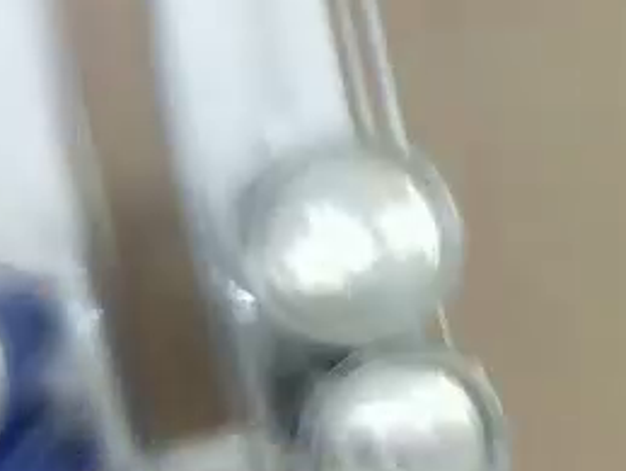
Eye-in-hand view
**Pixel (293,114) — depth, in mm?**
362 millimeters from the camera.

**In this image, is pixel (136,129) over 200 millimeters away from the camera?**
Yes.

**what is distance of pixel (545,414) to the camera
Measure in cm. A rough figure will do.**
37 centimeters from the camera.

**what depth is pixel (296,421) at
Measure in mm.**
That's 354 millimeters.

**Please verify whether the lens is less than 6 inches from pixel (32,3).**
No.

